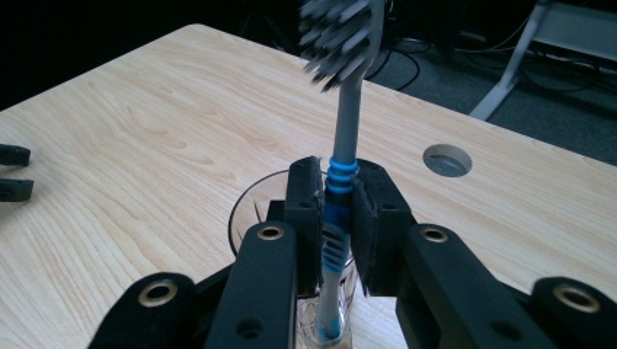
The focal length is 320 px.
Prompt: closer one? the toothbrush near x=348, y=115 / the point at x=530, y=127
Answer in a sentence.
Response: In the comparison between the toothbrush near x=348, y=115 and the point at x=530, y=127, the closer to the camera is the toothbrush near x=348, y=115.

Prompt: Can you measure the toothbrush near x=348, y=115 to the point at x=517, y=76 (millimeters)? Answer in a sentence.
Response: The segment joining the toothbrush near x=348, y=115 and the point at x=517, y=76 has a length of 1718 mm.

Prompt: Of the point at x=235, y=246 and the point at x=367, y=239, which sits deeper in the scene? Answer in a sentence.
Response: Of the point at x=235, y=246 and the point at x=367, y=239, the camera is farther from the point at x=235, y=246.

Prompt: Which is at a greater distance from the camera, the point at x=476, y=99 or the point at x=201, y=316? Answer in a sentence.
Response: Comparing how far the point at x=476, y=99 and the point at x=201, y=316 are from the camera, the farther is the point at x=476, y=99.

